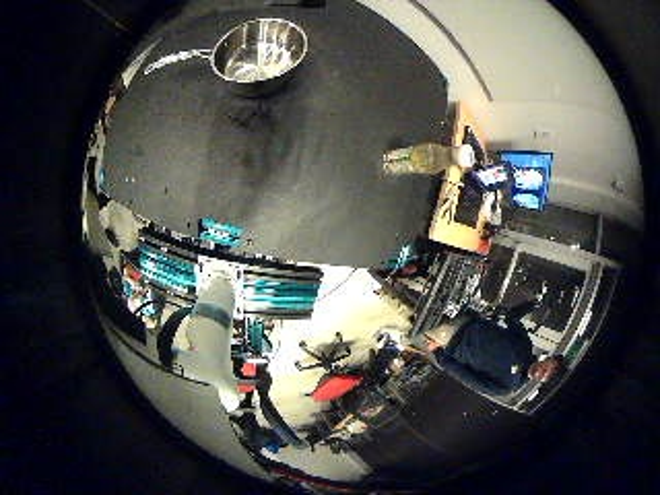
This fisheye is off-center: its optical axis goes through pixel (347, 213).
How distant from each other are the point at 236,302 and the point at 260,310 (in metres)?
0.090

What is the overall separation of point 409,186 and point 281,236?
1.274 ft

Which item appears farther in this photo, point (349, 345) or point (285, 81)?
point (349, 345)

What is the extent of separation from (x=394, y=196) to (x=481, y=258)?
960mm

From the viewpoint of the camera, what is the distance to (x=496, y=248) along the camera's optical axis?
2.088 metres

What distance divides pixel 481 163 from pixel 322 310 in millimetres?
1723

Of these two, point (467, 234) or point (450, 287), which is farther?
point (467, 234)

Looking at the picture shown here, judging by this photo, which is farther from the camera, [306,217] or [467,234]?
[467,234]

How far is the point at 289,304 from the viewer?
0.438 metres

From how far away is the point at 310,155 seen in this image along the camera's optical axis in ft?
1.061

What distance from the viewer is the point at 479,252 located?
1.036 meters

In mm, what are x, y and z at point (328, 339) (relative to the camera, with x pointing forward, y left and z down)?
(1409, 312, 1416)

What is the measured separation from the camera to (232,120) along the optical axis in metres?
0.230

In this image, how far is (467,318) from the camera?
2.575 feet

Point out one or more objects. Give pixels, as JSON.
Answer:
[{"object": "lit screen", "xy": [526, 178]}]

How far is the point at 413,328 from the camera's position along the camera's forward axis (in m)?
0.577

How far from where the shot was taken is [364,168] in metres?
0.392

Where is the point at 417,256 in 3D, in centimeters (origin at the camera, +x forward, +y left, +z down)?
(144.2, -58.8, 44.7)
